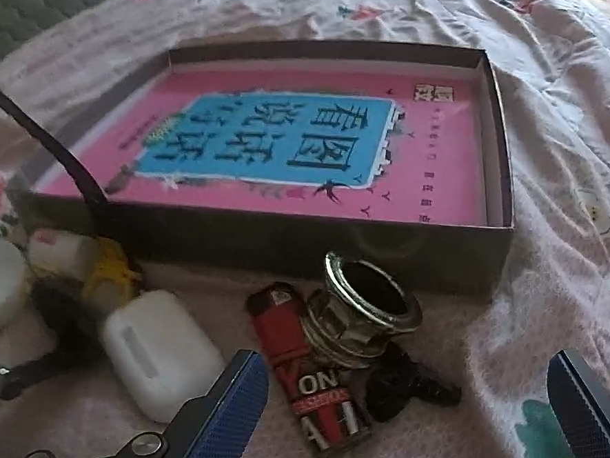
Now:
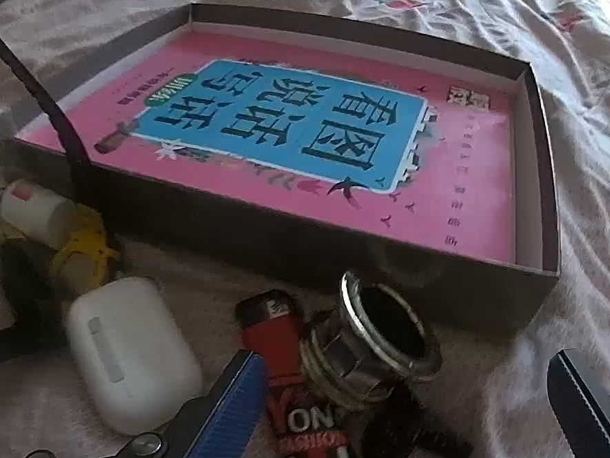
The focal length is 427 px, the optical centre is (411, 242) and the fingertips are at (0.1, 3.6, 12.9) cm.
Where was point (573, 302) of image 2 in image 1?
[538, 253]
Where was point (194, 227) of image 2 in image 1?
[202, 240]
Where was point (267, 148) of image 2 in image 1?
[256, 166]
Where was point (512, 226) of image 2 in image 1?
[480, 199]
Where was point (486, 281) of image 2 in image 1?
[457, 246]
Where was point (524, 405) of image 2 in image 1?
[504, 347]
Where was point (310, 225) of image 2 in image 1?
[300, 224]
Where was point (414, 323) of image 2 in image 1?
[395, 289]
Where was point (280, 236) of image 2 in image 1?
[276, 237]
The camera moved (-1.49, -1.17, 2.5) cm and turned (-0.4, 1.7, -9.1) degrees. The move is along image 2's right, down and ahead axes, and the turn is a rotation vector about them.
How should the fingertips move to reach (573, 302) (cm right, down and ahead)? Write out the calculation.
In image 1: (538, 253)
Lens distortion: too large to triangulate
Depth ≈ 16.2 cm
Right of the camera ≈ 6.5 cm
Down from the camera ≈ 2.4 cm
From the fingertips = (right, down, depth) − fingertips = (6.5, 2.4, 16.2) − (0.1, 3.6, 12.9) = (6.4, -1.2, 3.3) cm
Between the fingers? no
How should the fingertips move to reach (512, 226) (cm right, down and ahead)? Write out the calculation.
In image 1: (480, 199)
Lens distortion: small
With the camera's turn undone = (480, 199) rotated by (0.4, -1.7, 9.1) degrees = (473, 207)
Parallax in x = 473 − 512 = -39 px
Pixels from centre = 473 − 411 = 62 px
Depth = (focal length × move right − pixels from centre × move ahead) ÷ parallax = (427 × (-1.49) − 62 × 2.5) ÷ (-39) = (-636.23 − 155) ÷ (-39) = -791.23 ÷ (-39) = 20.3 cm
Right of the camera = (x − centre x) × depth ÷ focal length = (512 − 411) × 20.3 ÷ 427 = 4.8 cm
Down from the camera = (y − centre y) × depth ÷ focal length = (226 − 242) × 20.3 ÷ 427 = -0.8 cm
From the fingertips = (right, down, depth) − fingertips = (4.8, -0.8, 20.3) − (0.1, 3.6, 12.9) = (4.7, -4.4, 7.4) cm
Between the fingers? no
